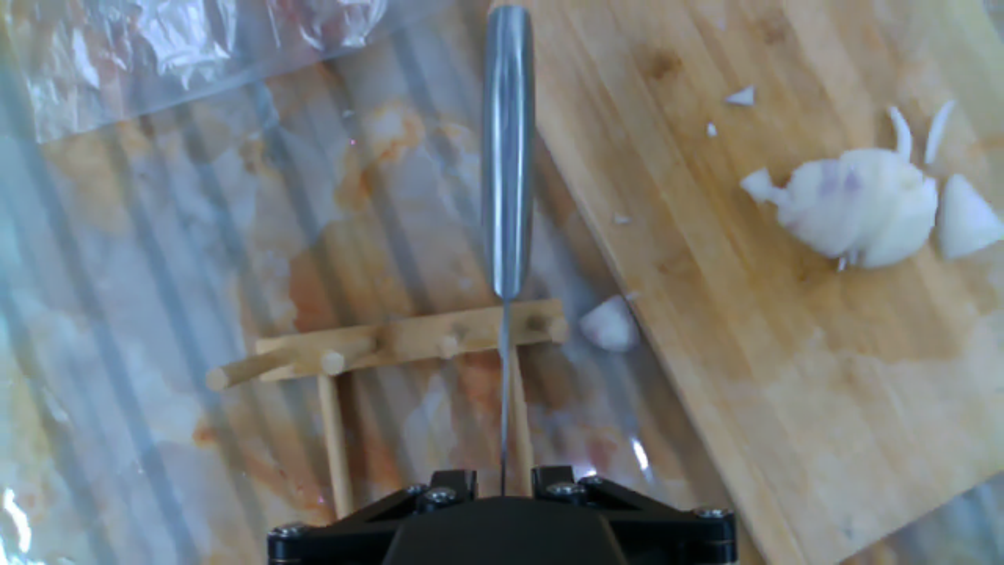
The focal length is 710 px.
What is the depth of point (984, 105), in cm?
37.3
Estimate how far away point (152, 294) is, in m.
0.377
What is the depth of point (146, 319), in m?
0.377
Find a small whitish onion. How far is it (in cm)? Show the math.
Position in the image: (970, 226)
Opposite edges: (947, 184), (977, 249)
Size in pixels = √((977 - 947)² + (249 - 184)²) = 72 px
True size ≈ 3.8 cm
Depth = focal length × true size / size in pixels = 710 × 3.8 / 72 = 37.5 cm
